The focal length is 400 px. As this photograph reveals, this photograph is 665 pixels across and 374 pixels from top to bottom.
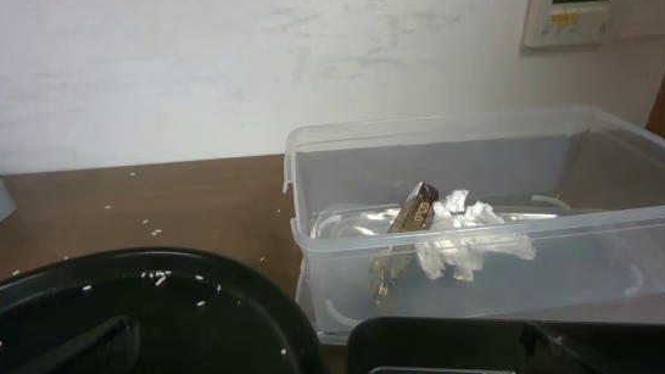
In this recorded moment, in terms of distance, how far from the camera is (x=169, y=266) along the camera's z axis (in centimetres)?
37.5

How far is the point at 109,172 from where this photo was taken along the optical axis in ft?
1.972

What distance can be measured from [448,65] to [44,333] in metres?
0.580

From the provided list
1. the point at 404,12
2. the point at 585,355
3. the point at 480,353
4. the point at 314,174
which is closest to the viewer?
the point at 585,355

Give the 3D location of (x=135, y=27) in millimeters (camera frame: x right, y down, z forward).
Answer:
(-266, -215, 528)

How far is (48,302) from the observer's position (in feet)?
1.154

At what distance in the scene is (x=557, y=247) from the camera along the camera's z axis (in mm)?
280

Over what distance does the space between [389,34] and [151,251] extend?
421mm

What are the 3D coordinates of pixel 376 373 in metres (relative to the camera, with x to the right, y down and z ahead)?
(0.031, 0.131, 0.276)

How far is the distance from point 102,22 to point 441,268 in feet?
1.747

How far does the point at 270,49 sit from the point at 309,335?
41.5cm

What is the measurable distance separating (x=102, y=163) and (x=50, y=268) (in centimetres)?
28.7

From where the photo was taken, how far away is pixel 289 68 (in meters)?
0.574

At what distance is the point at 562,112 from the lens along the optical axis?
1.385 feet

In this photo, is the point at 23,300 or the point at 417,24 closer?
the point at 23,300

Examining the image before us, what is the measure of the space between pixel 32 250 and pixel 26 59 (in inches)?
11.05

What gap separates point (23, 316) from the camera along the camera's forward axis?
0.338 m

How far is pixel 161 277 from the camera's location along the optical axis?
0.371 metres

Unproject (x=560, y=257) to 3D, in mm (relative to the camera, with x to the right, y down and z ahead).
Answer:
(166, 51, 287)

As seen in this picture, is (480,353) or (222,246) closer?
(480,353)

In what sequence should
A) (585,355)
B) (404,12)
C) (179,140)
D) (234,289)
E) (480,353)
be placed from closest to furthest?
(585,355) → (480,353) → (234,289) → (404,12) → (179,140)

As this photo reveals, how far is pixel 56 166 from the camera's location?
1.997 ft

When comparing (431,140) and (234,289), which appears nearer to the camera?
(234,289)
